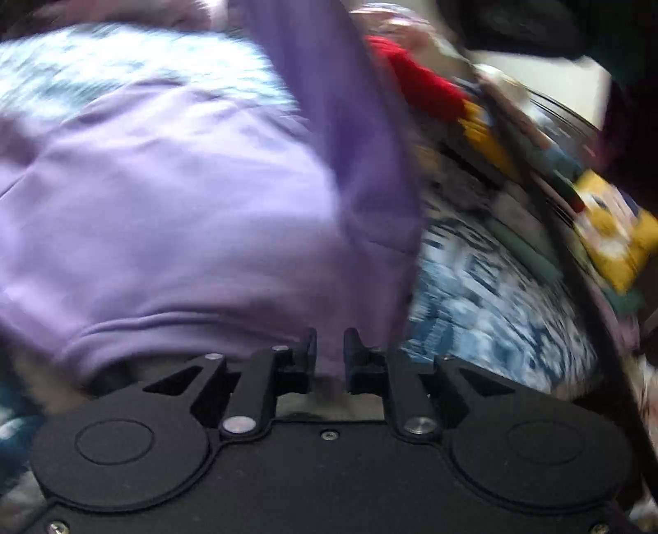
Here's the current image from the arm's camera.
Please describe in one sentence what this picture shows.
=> A black two-fingered gripper is positioned before a lilac garment spread over a patterned surface, with a pile of colourful fabric items in the background to the right.
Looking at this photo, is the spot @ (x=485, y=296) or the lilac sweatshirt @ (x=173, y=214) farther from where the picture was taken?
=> The spot @ (x=485, y=296).
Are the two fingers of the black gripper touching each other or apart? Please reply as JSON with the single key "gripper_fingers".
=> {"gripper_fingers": "apart"}
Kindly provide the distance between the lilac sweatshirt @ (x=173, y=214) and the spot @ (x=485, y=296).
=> 36.4 centimetres.
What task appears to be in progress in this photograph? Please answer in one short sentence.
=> A garment appears to be being handled, possibly in order to fold it.
